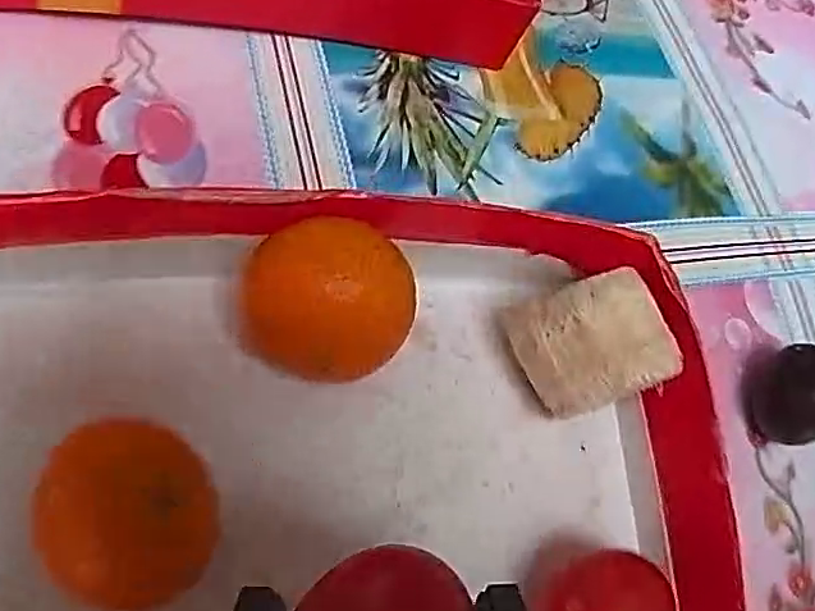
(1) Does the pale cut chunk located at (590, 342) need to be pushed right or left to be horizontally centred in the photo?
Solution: left
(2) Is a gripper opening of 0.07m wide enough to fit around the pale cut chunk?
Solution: yep
